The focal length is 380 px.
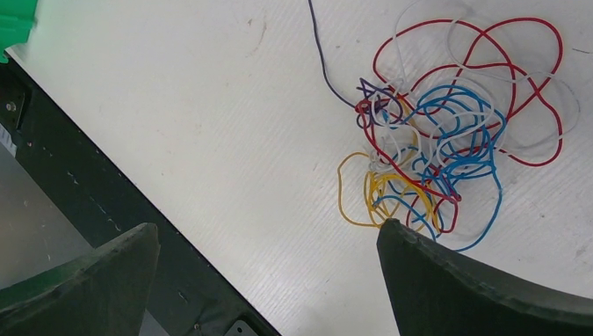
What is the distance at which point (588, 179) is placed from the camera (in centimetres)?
26.4

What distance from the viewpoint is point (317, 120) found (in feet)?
1.094

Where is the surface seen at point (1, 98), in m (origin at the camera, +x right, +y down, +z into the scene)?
(-0.423, -0.099, 0.515)

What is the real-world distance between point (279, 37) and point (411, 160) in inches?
6.03

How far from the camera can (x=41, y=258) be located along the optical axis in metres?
0.558

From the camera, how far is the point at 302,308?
375 mm

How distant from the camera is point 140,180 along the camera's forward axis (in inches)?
17.15

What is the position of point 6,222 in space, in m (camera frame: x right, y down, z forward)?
(-0.477, 0.090, 0.584)

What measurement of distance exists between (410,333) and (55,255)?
586mm

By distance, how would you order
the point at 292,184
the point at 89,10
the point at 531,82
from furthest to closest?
the point at 89,10 > the point at 292,184 > the point at 531,82

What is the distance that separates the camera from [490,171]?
0.276m

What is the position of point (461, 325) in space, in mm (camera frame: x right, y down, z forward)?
(38, 36, 88)

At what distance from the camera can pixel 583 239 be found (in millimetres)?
270

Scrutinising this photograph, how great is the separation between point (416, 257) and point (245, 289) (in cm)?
31.9

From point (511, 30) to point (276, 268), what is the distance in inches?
10.97

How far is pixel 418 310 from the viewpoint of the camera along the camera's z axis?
112 mm

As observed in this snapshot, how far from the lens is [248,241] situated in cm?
38.8

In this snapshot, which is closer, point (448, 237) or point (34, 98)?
point (448, 237)

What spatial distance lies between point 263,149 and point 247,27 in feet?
0.362

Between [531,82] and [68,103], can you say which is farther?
[68,103]

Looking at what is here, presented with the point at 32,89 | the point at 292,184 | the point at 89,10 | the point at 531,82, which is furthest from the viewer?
the point at 32,89

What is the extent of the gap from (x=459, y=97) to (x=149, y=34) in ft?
1.002

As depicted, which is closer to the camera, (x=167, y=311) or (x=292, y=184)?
(x=292, y=184)
